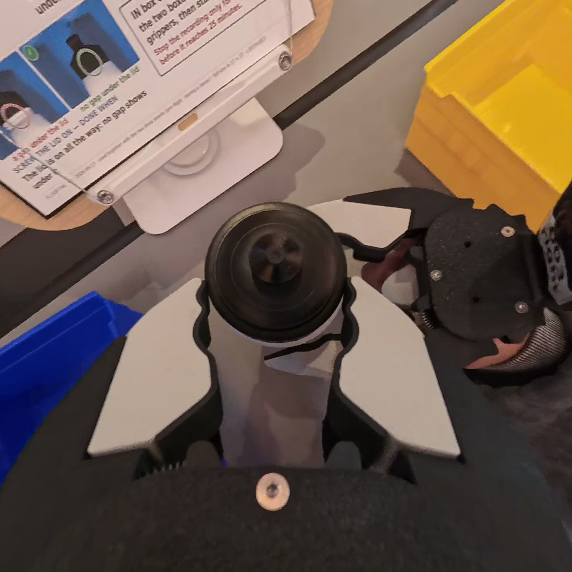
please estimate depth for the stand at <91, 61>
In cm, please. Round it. I'd say 20 cm.
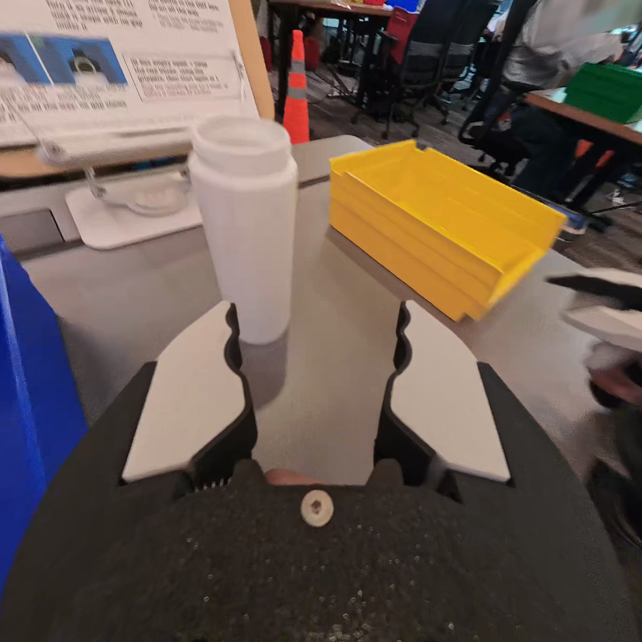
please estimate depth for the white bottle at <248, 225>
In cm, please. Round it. I'd say 19 cm.
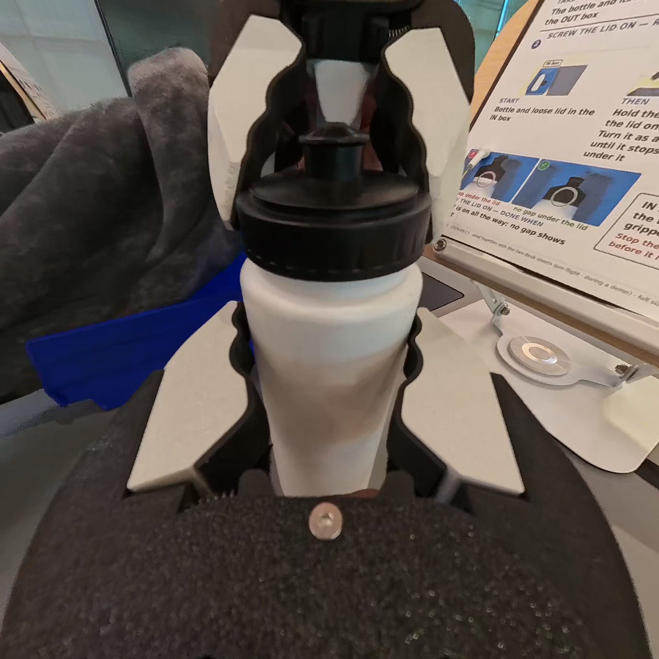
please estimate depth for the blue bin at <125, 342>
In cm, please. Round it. I'd say 23 cm.
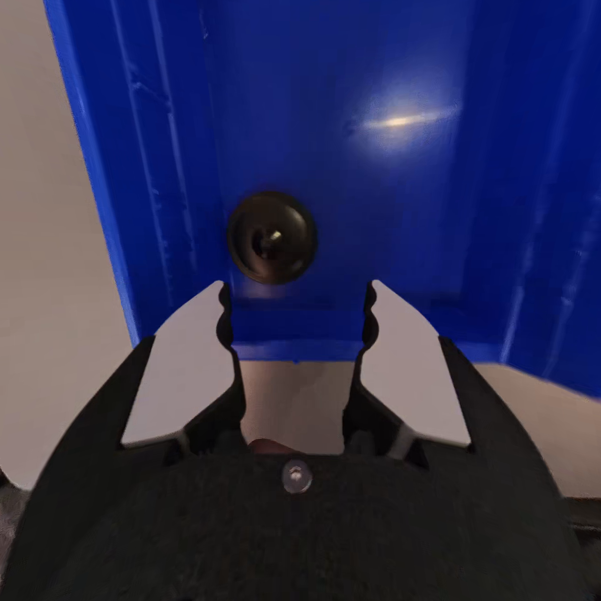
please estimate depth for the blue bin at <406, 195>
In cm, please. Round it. I'd say 18 cm.
